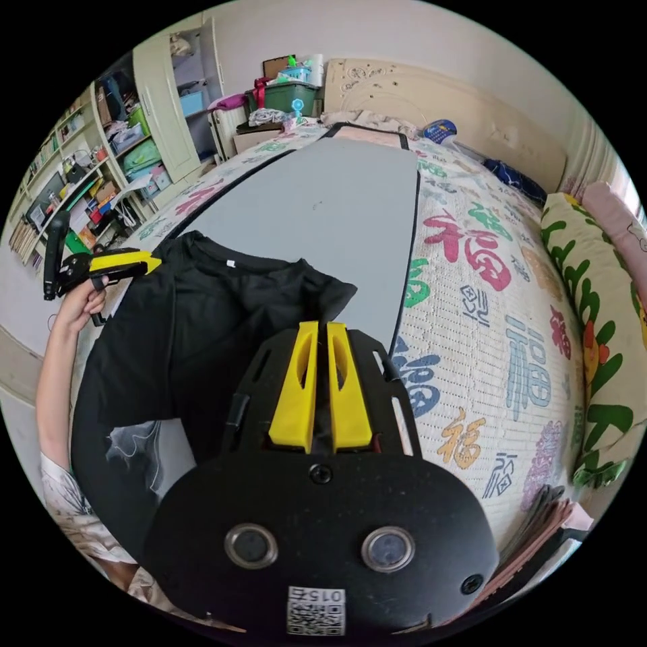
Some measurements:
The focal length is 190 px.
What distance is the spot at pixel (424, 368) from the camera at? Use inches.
10
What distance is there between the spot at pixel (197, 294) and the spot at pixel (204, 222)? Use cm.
27
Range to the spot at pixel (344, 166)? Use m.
0.52
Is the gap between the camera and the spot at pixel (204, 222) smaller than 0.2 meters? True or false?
False
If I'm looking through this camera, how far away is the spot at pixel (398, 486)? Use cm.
4
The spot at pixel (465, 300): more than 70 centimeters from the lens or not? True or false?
False
